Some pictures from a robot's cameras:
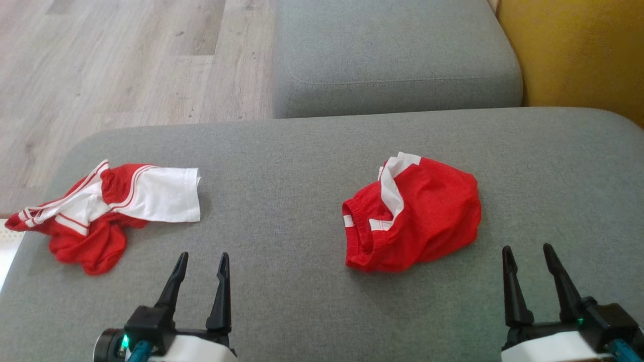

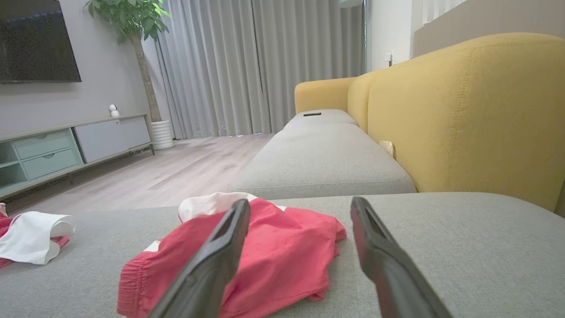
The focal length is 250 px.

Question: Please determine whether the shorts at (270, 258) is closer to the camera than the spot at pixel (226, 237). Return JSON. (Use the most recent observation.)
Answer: {"answer": false}

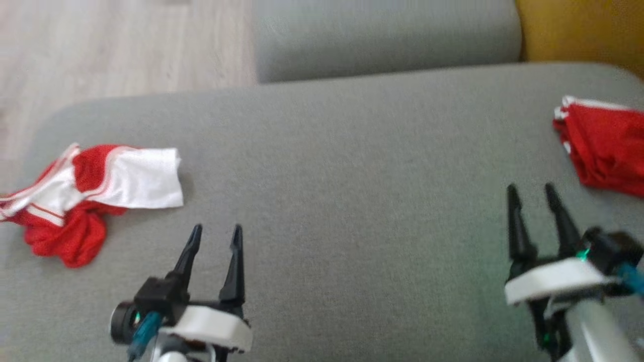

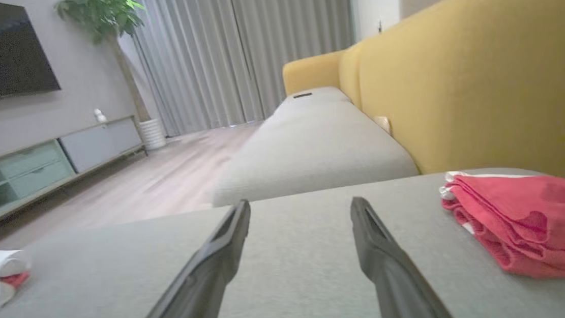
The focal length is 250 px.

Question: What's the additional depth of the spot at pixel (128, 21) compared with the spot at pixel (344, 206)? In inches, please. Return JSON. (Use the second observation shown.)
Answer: {"answer_in": 105.3}

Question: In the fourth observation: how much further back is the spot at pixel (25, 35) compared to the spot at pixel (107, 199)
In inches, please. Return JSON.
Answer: {"answer_in": 14.6}

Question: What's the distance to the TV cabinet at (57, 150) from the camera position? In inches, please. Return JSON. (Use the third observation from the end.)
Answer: {"answer_in": 80.4}

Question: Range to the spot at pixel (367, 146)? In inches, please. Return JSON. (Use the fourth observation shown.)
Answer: {"answer_in": 27.1}

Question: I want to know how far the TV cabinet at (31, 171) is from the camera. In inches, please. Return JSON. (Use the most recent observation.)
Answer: {"answer_in": 73.2}

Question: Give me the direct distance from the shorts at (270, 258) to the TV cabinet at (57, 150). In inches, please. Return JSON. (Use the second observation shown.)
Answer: {"answer_in": 100.1}

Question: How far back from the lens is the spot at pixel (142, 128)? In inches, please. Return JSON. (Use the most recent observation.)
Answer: {"answer_in": 125.9}

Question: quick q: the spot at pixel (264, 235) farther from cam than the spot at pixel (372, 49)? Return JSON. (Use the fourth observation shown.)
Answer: {"answer": false}

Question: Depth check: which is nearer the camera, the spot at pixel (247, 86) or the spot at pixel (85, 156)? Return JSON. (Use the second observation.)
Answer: {"answer": "spot at pixel (85, 156)"}

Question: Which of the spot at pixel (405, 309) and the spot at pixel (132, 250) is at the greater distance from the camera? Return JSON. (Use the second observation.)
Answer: {"answer": "spot at pixel (132, 250)"}

